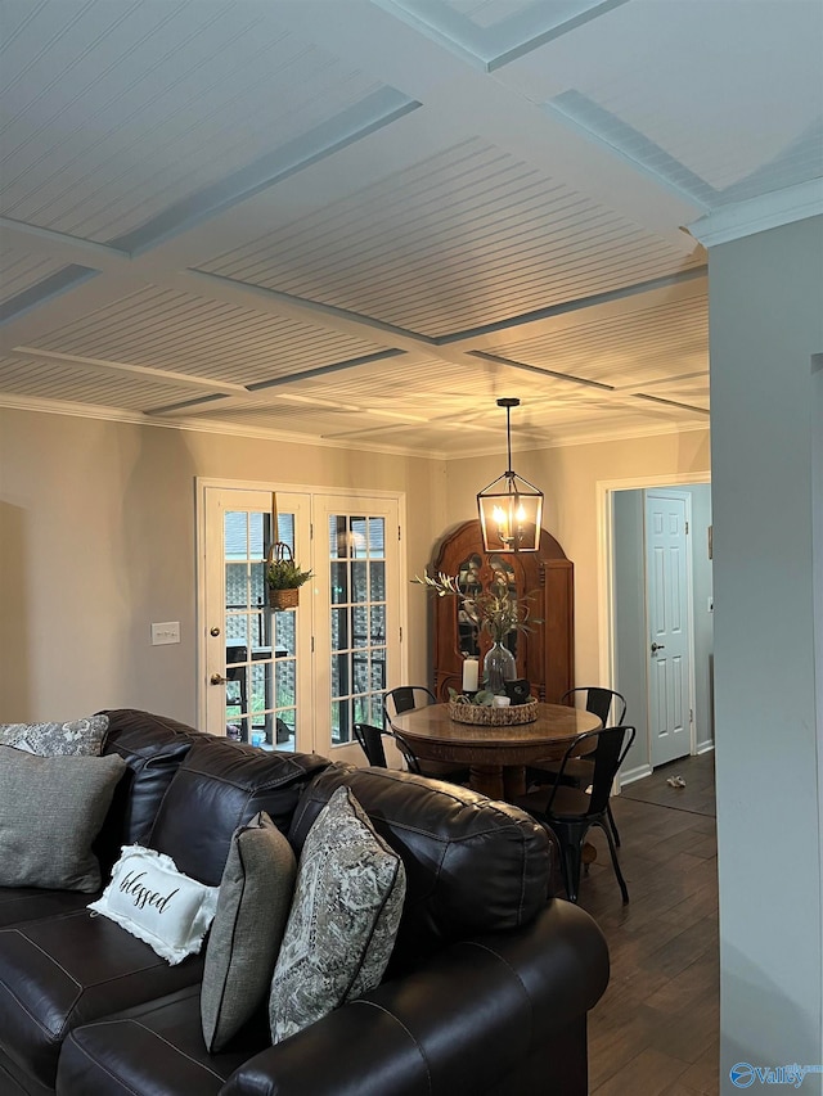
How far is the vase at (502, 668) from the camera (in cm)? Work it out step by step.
Endpoints: (500, 642), (499, 694)
Real size ≈ 28.1 cm
Apparent size = √((500 - 499)² + (694 - 642)²) = 52 px
Focal length ≈ 830 px
Depth = focal length · real size / apparent size = 830 · 28.1 / 52 = 448.5 cm
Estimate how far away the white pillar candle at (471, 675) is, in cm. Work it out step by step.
Endpoints: (471, 657), (470, 693)
Real size ≈ 19.5 cm
Apparent size = √((471 - 470)² + (693 - 657)²) = 36 px
Depth = focal length · real size / apparent size = 830 · 19.5 / 36 = 449.6 cm
